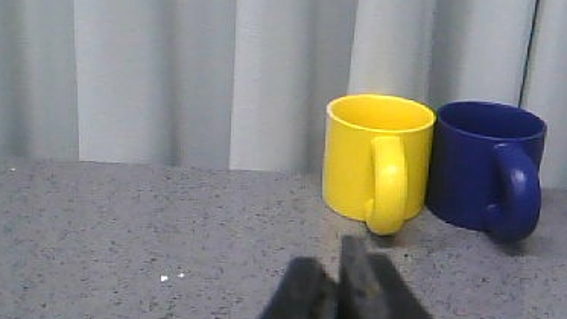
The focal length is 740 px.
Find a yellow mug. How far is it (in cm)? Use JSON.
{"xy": [380, 134], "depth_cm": 57.1}
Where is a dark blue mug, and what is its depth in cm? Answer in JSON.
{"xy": [488, 145], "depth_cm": 57.0}
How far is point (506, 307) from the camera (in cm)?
50.0
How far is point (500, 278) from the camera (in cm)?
53.4
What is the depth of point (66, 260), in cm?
52.2
